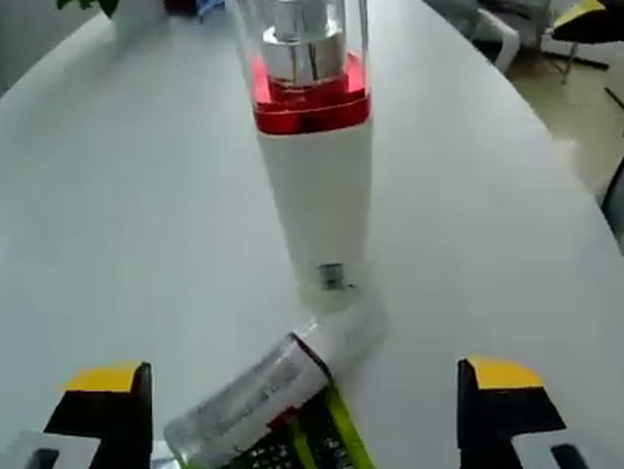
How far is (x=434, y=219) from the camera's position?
22.1 cm

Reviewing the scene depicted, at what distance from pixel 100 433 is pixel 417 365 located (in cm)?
15.4

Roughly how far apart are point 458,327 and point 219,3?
1.938 ft

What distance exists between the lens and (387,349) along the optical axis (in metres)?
0.17

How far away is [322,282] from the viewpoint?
17.4 centimetres

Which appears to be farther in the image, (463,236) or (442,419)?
(463,236)

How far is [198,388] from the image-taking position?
0.17 m

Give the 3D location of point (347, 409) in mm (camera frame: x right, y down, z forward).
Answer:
(19, 90, 156)

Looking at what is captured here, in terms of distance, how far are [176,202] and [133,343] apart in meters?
0.12

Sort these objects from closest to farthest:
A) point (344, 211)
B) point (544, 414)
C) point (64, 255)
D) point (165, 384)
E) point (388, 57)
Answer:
1. point (544, 414)
2. point (344, 211)
3. point (165, 384)
4. point (64, 255)
5. point (388, 57)

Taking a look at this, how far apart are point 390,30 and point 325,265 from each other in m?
0.43

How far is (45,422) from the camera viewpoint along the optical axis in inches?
5.82

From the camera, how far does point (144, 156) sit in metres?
0.30

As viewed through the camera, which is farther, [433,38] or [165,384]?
[433,38]

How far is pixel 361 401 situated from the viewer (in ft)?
0.52

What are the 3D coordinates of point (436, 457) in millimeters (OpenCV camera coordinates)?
(64, 114, 135)

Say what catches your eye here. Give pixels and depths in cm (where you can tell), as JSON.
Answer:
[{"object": "white table", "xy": [73, 244], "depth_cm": 23.7}, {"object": "small clear tube", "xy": [266, 390]}, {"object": "tall white bottle", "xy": [314, 157], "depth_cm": 10.5}]

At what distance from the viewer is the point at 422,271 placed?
0.654ft
